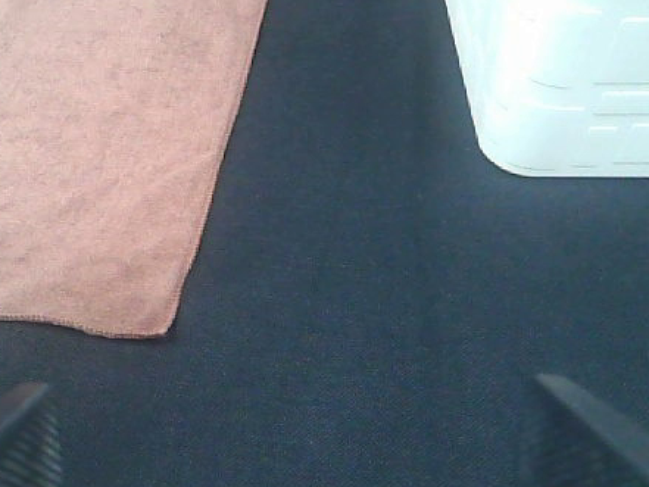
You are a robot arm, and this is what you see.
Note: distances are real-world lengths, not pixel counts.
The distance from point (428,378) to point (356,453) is 0.057 m.
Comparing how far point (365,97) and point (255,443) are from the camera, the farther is point (365,97).
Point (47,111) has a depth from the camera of 0.504 m.
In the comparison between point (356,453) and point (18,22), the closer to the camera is point (356,453).
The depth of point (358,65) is 0.549 m.
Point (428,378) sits 0.386 m from the camera.
